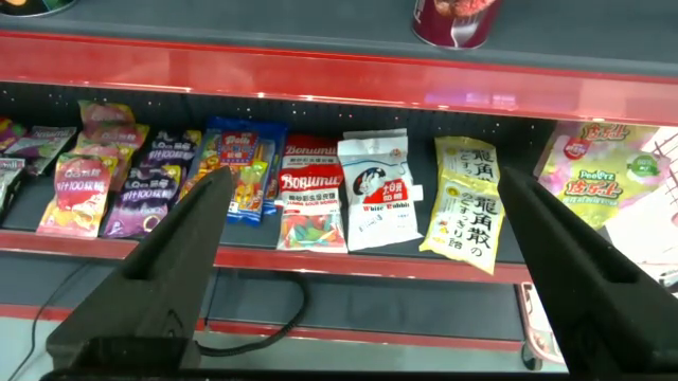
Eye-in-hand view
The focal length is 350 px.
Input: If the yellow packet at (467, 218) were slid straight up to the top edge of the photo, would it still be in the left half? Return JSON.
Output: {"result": "no"}
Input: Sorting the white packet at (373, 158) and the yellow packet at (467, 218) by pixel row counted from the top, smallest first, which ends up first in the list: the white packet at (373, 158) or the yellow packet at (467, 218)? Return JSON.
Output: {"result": "the white packet"}
